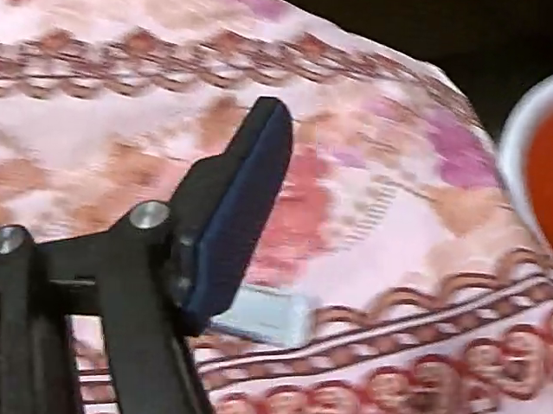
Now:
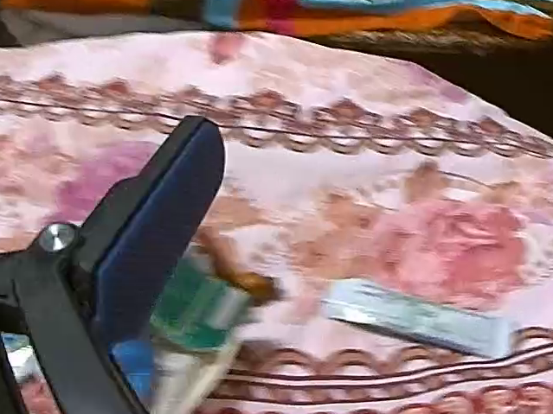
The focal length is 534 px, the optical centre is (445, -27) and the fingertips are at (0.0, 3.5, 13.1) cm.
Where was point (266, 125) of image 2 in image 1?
[52, 71]
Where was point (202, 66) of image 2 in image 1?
out of view
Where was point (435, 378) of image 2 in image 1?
[217, 374]
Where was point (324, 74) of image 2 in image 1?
[120, 3]
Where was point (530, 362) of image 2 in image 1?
[329, 354]
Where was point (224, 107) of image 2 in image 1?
[12, 55]
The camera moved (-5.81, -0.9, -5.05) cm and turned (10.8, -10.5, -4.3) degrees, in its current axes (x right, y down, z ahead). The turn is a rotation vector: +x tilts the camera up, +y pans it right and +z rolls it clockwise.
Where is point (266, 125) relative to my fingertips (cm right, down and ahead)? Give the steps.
In image 1: (52, 71)
Lens distortion: too large to triangulate
Depth ≈ 27.7 cm
Right of the camera ≈ -10.0 cm
Down from the camera ≈ 8.5 cm
Offset = (right, down, depth) - fingertips = (-10.0, 8.5, 27.7) - (0.0, 3.5, 13.1) = (-10.0, 5.0, 14.6) cm
Would closing now pinch that exact spot? no
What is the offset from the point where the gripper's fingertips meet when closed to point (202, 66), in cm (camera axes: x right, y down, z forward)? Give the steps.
In image 1: out of view, so can't triangulate
Depth ≈ 30.6 cm
Right of the camera ≈ -15.2 cm
Down from the camera ≈ 5.9 cm
Offset = (right, down, depth) - fingertips = (-15.2, 5.9, 30.6) - (0.0, 3.5, 13.1) = (-15.2, 2.4, 17.5) cm
Would closing now pinch that exact spot? no
